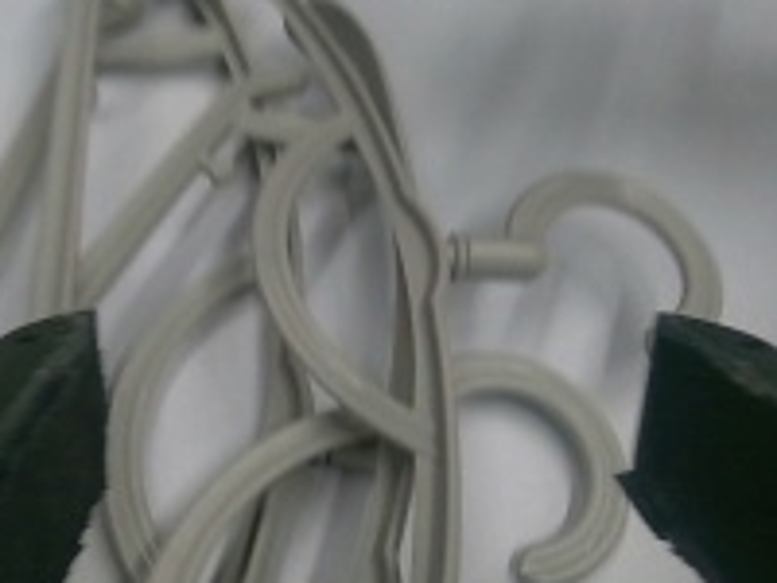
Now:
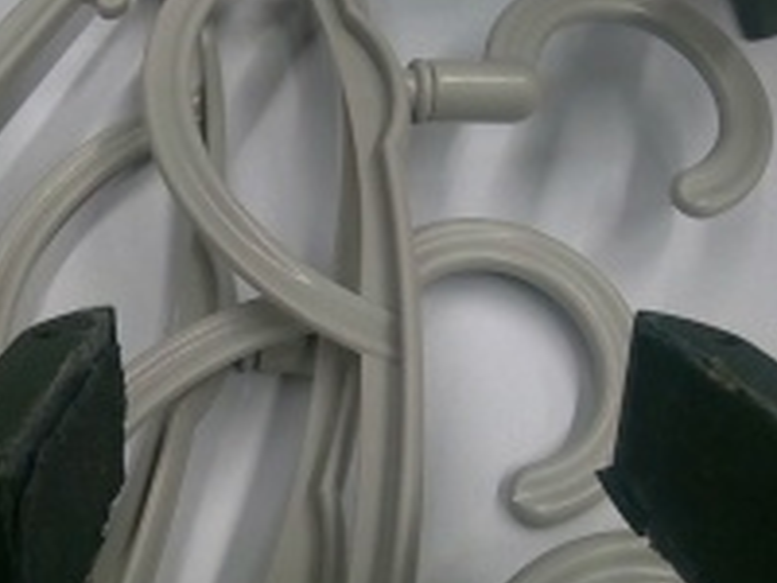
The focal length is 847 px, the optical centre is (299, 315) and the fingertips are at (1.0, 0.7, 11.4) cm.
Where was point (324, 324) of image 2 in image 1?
[384, 428]
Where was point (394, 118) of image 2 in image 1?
[438, 278]
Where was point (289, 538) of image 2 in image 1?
out of view
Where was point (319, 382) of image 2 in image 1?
[379, 477]
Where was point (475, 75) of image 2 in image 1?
[499, 245]
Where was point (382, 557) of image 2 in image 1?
out of view
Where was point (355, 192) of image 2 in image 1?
[408, 329]
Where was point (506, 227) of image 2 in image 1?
[519, 361]
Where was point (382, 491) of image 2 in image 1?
[431, 553]
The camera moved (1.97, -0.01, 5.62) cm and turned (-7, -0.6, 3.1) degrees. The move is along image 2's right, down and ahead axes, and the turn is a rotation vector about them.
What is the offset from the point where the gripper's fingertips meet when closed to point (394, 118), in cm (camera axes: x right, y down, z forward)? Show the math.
Same point in image 1: (438, 278)
Lens distortion: small
With the camera's turn undone = (438, 278) rotated by (7, 0.6, -3.1) degrees = (444, 165)
Shift in x = 444 − 394 = 50 px
Pixels from centre = 444 − 299 = 145 px
Depth = (focal length × move right − pixels from centre × move ahead) / shift = (847 × 1.97 − 145 × 5.62) / 50 = (1668.59 − 814.9) / 50 = 853.69 / 50 = 17.1 cm
Right of the camera = (x − centre x) × depth / focal length = (394 − 299) × 17.1 / 847 = 1.9 cm
Down from the camera = (y − centre y) × depth / focal length = (118 − 315) × 17.1 / 847 = -4.0 cm
From the fingertips = (right, down, depth) − fingertips = (1.9, -4.0, 17.1) − (1.0, 0.7, 11.4) = (0.9, -4.7, 5.7) cm
If I closed now, would that point be between the fingertips? no
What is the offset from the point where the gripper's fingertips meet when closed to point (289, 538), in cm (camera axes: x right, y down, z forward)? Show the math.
Same point in image 1: out of view, so can't triangulate
Depth by eye ≈ 14.2 cm
Right of the camera = (x − centre x) × depth / focal length = (289 − 299) × 14.2 / 847 = -0.2 cm
Down from the camera = (y − centre y) × depth / focal length = (538 − 315) × 14.2 / 847 = 3.7 cm
From the fingertips = (right, down, depth) − fingertips = (-0.2, 3.7, 14.2) − (1.0, 0.7, 11.4) = (-1.2, 3.0, 2.8) cm
If I closed now, would that point be between the fingertips? no
